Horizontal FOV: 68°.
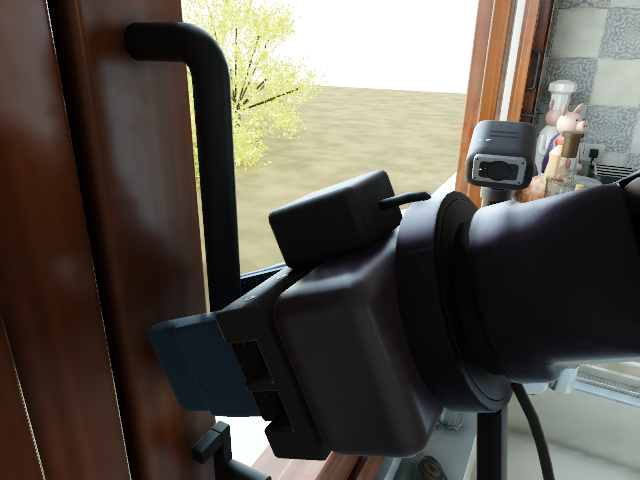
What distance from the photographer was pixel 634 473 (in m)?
1.027

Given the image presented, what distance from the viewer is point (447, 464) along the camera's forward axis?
0.836 metres

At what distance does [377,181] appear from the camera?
0.162 meters

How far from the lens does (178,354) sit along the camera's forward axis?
0.616 ft

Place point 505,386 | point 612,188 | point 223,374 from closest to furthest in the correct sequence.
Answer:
1. point 612,188
2. point 505,386
3. point 223,374

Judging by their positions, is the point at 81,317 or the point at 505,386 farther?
the point at 81,317

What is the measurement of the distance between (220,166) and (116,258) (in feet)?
0.198

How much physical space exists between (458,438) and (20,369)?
0.870 m

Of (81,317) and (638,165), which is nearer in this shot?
(81,317)

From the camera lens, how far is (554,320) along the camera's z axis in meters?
0.115

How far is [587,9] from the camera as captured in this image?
6.888 ft

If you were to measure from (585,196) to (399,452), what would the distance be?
8.2 centimetres

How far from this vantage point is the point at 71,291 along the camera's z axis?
0.187 meters

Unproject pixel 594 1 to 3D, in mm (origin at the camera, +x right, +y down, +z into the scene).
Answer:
(1196, -1039, 2079)

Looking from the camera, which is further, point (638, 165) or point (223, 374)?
point (638, 165)

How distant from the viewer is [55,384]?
189mm

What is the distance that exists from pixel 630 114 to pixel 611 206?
2.491 metres

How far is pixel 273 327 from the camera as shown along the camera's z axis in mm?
139

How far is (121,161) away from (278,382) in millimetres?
110

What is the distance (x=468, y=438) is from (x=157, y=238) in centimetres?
84.9

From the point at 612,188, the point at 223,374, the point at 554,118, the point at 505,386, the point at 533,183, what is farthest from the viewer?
the point at 554,118

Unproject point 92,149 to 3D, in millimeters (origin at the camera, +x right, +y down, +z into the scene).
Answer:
(-86, -34, 179)

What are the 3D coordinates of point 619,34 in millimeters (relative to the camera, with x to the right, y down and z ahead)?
(1303, -894, 2076)
